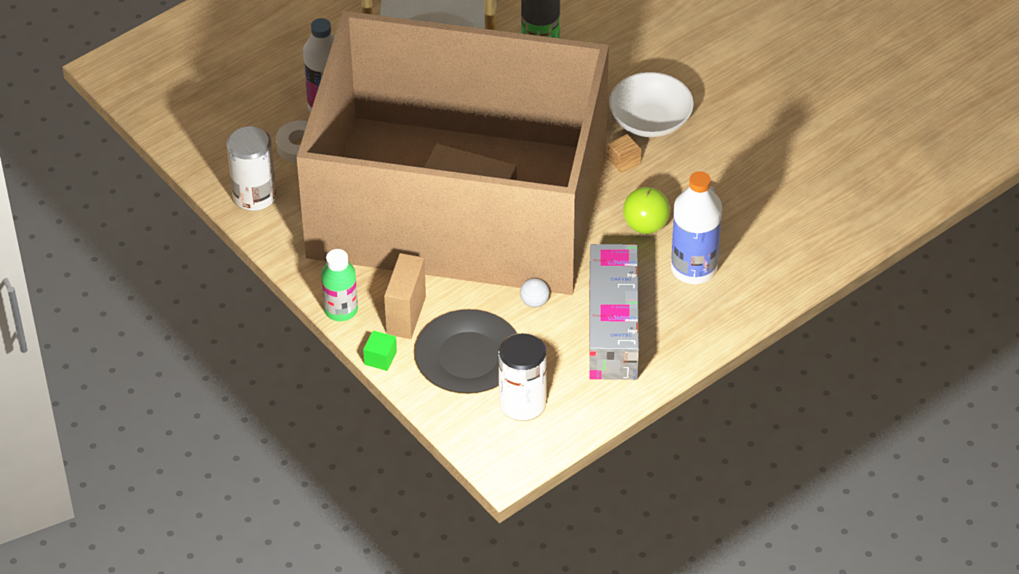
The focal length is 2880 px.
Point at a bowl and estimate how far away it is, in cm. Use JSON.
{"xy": [651, 104], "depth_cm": 444.3}
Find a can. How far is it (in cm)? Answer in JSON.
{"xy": [251, 168], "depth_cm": 423.5}
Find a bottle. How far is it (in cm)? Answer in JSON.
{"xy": [339, 287], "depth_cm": 411.3}
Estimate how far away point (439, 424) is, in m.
4.05
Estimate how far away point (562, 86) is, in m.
4.29
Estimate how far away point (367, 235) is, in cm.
418.5
